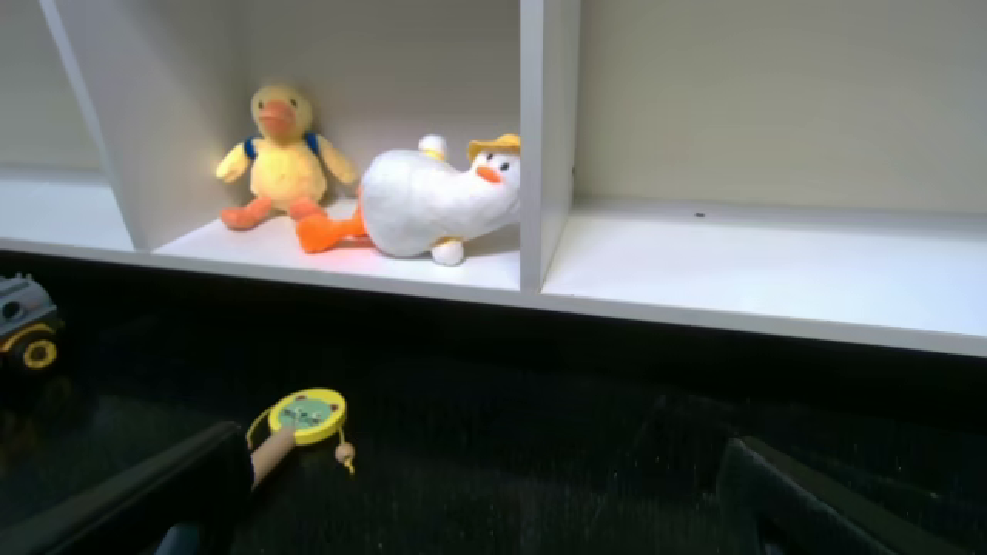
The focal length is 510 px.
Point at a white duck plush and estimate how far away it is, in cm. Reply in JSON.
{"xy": [440, 202], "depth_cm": 33.9}
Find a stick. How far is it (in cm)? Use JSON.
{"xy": [304, 420], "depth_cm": 32.9}
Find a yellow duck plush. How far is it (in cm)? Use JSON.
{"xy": [279, 153], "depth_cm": 44.0}
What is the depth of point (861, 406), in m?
0.347
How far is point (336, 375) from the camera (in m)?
0.393
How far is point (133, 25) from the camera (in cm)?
36.9
